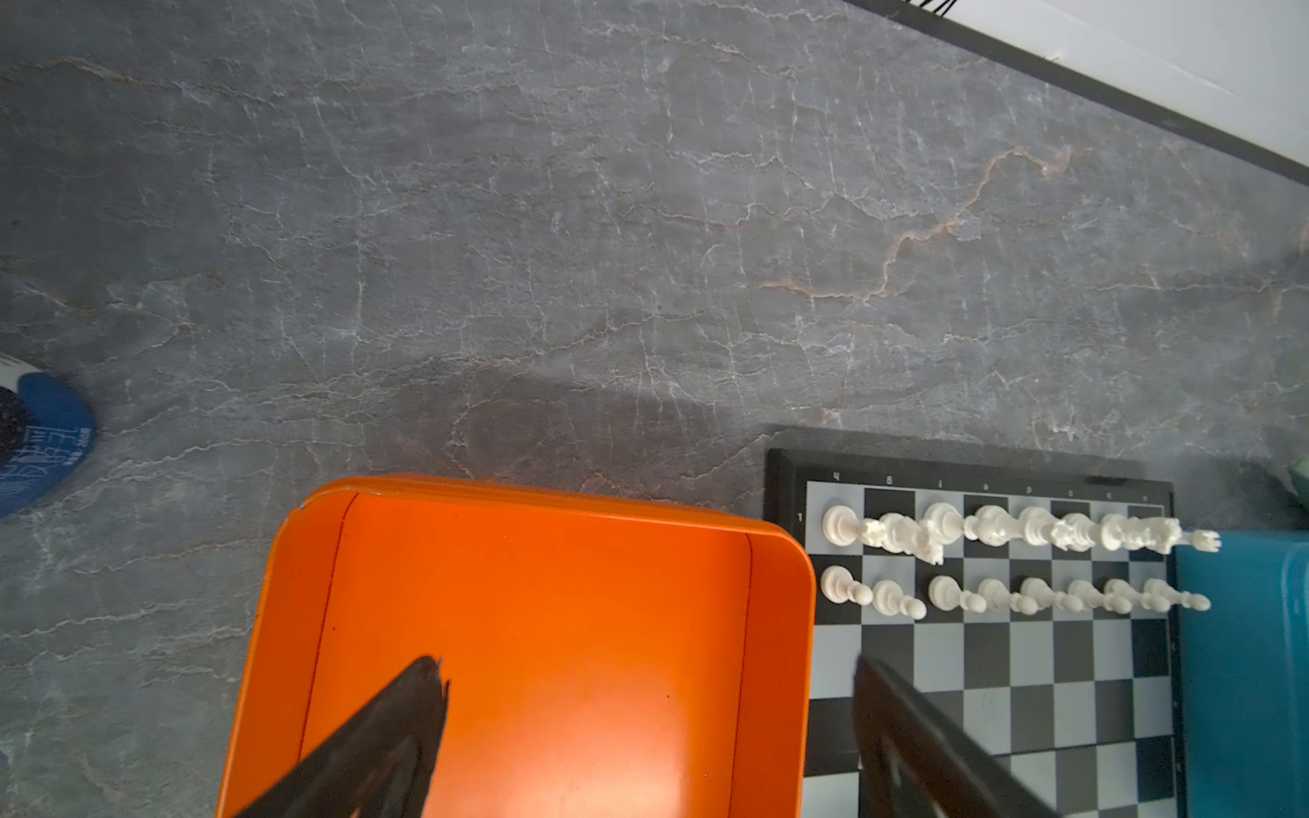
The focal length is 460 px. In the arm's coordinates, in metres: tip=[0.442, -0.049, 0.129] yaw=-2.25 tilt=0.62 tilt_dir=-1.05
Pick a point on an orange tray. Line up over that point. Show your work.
Orange tray: pixel (615, 623)
Going straight down, the gripper lands at: (580, 565)
Error right in the picture ~ 0.017 m
Error up in the picture ~ -0.025 m
Picture right, in the arm's axes = (cos(yaw), sin(yaw)) = (cos(-2.25), sin(-2.25)) = (-0.628, -0.778)
Picture up, in the arm's axes = (-sin(yaw), cos(yaw)) = (0.778, -0.628)
Move = error right * picture right + error up * picture up = 0.017 * (-0.628, -0.778) + (-0.025) * (0.778, -0.628) = (-0.030, 0.002) m
New position = tip + move = (0.442, -0.049) + (-0.030, 0.002) = (0.412, -0.047) m
Length of the move = sqrt((-0.030)**2 + 0.002**2) = 0.030 m
Already lined up (within 0.02 m)? 0.030 >= 0.02, so no
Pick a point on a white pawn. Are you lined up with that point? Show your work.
White pawn: pixel (948, 594)
Going straight down, the gripper lands at: (580, 565)
Error right in the picture ~ 0.183 m
Error up in the picture ~ -0.020 m
Picture right, in the arm's axes = (cos(yaw), sin(yaw)) = (cos(-2.25), sin(-2.25)) = (-0.628, -0.778)
Picture up, in the arm's axes = (-sin(yaw), cos(yaw)) = (0.778, -0.628)
Move = error right * picture right + error up * picture up = 0.183 * (-0.628, -0.778) + (-0.020) * (0.778, -0.628) = (-0.130, -0.130) m
New position = tip + move = (0.442, -0.049) + (-0.130, -0.130) = (0.312, -0.179) m
Length of the move = sqrt((-0.130)**2 + (-0.130)**2) = 0.184 m
Lined up (within 0.02 m)? 0.184 >= 0.02, so no
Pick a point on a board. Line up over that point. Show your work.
Board: pixel (1057, 686)
Going straight down, the gripper lands at: (580, 565)
Error right in the picture ~ 0.262 m
Error up in the picture ~ -0.073 m
Picture right, in the arm's axes = (cos(yaw), sin(yaw)) = (cos(-2.25), sin(-2.25)) = (-0.628, -0.778)
Picture up, in the arm's axes = (-sin(yaw), cos(yaw)) = (0.778, -0.628)
Move = error right * picture right + error up * picture up = 0.262 * (-0.628, -0.778) + (-0.073) * (0.778, -0.628) = (-0.221, -0.158) m
New position = tip + move = (0.442, -0.049) + (-0.221, -0.158) = (0.221, -0.207) m
Length of the move = sqrt((-0.221)**2 + (-0.158)**2) = 0.272 m
Already lined up (within 0.02 m)? 0.272 >= 0.02, so no
